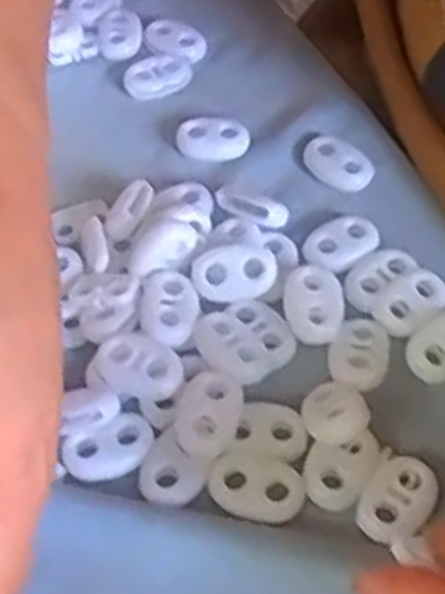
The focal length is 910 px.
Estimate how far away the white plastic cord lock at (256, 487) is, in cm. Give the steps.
Edge pixels: (207, 487), (304, 487)
Actual size ≈ 2.3 cm
Apparent size = 304 − 207 = 97 px
Depth = focal length × actual size / apparent size = 910 × 2.3 / 97 = 21.6 cm
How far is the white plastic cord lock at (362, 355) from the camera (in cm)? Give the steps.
Edge pixels: (361, 318), (361, 391)
Actual size ≈ 1.9 cm
Apparent size = 391 − 318 = 73 px
Depth = focal length × actual size / apparent size = 910 × 1.9 / 73 = 23.7 cm
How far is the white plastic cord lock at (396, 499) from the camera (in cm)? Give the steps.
Edge pixels: (422, 461), (373, 541)
Actual size ≈ 2.2 cm
Apparent size = √((422 − 373)² + (541 − 461)²) = 94 px
Depth = focal length × actual size / apparent size = 910 × 2.2 / 94 = 21.3 cm
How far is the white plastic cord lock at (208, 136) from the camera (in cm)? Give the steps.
Edge pixels: (175, 137), (250, 140)
Actual size ≈ 2.3 cm
Apparent size = √((250 − 175)² + (140 − 137)²) = 75 px
Depth = focal length × actual size / apparent size = 910 × 2.3 / 75 = 27.9 cm
